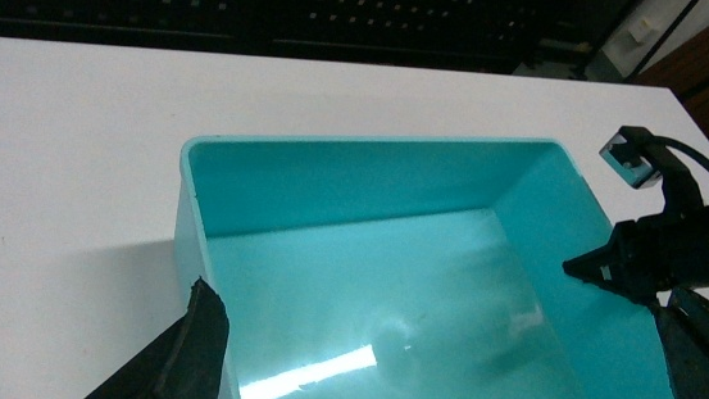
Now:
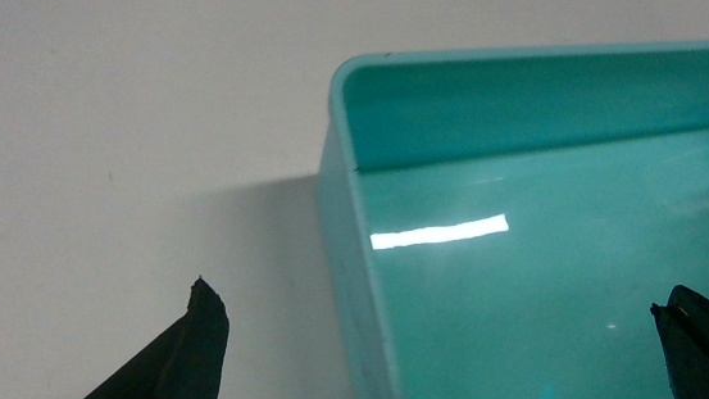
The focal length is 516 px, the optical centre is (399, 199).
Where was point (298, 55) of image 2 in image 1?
[162, 159]
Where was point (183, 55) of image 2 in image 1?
[71, 157]
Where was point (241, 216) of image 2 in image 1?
[113, 269]
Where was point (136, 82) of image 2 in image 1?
[30, 175]
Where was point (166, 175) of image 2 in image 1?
[51, 240]
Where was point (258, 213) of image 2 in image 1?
[127, 267]
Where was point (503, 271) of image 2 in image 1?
[322, 306]
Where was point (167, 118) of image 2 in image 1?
[55, 200]
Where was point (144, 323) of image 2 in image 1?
[25, 350]
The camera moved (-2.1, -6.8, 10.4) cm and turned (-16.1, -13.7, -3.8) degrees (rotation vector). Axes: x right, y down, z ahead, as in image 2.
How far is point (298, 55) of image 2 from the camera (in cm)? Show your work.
In image 1: (162, 159)
Lens distortion: small
With the camera's turn undone = (162, 159) rotated by (16.1, 13.7, 3.8) degrees = (297, 3)
Shift in y = 3 − 55 = -52 px
Pixels from centre = 3 − 199 = -196 px
Depth = (focal length × move down − pixels from centre × move ahead) / shift = (516 × (-6.8) − (-196) × 10.4) / (-52) = (-3508.8 − (-2038.4)) / (-52) = -1470.4 / (-52) = 28.3 cm
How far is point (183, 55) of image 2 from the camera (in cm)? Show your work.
In image 1: (71, 157)
Lens distortion: small
With the camera's turn undone = (71, 157) rotated by (16.1, 13.7, 3.8) degrees = (217, -1)
Shift in y = -1 − 55 = -56 px
Pixels from centre = -1 − 199 = -200 px
Depth = (focal length × move down − pixels from centre × move ahead) / shift = (516 × (-6.8) − (-200) × 10.4) / (-56) = (-3508.8 − (-2080)) / (-56) = -1428.8 / (-56) = 25.5 cm
